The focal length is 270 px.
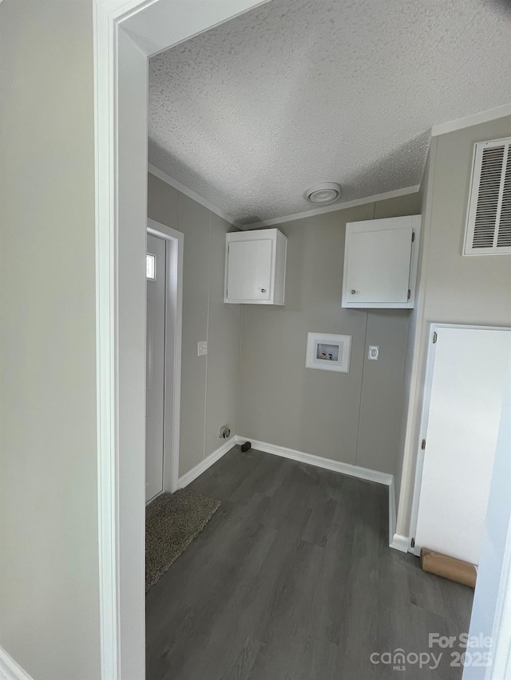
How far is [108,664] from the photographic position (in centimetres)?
79

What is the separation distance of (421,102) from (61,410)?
1.99m

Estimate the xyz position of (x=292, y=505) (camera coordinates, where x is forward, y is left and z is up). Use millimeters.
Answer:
(2146, -298, -1328)

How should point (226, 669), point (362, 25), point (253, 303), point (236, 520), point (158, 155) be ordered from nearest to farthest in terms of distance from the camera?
1. point (362, 25)
2. point (226, 669)
3. point (158, 155)
4. point (236, 520)
5. point (253, 303)

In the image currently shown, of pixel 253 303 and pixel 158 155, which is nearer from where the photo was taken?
pixel 158 155

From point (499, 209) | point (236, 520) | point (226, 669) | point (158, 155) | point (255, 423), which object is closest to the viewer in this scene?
point (226, 669)

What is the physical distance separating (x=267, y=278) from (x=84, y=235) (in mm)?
1863

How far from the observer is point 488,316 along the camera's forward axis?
144 centimetres

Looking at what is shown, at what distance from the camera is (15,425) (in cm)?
97

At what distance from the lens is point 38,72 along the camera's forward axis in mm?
813

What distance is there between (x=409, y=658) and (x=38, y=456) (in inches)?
70.0

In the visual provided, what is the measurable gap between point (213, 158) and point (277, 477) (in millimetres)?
2611

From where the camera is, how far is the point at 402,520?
174 cm

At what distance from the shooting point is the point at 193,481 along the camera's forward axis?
2418 mm

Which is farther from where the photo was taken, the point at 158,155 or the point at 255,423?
the point at 255,423

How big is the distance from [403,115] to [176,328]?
6.12ft

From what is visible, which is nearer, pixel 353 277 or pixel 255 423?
pixel 353 277

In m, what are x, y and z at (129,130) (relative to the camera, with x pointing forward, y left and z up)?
(0.67, 0.32, 0.53)

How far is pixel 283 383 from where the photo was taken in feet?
9.34

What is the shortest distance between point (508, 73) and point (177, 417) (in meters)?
2.66

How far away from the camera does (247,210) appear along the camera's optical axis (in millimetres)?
2516

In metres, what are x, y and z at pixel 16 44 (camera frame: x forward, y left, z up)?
(0.88, 0.79, 0.97)

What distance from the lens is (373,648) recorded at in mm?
1222
